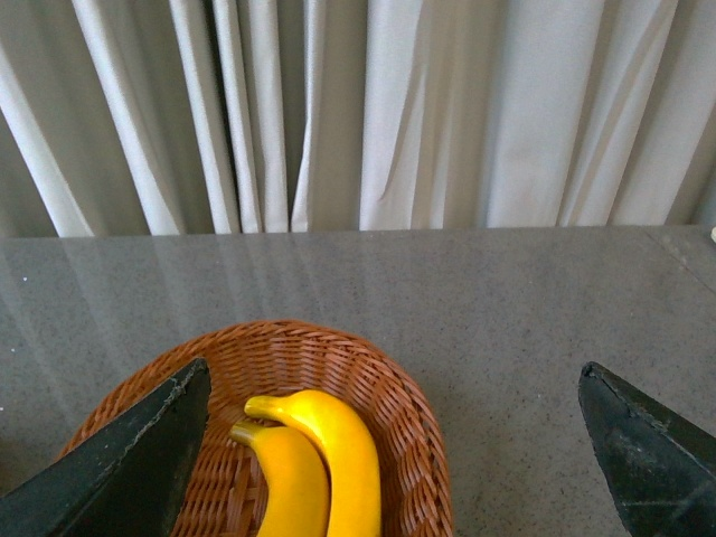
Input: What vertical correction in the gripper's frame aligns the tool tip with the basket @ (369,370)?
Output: The gripper should go 6.5in down.
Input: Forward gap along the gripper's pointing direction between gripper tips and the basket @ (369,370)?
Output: 7.2in in the pointing direction.
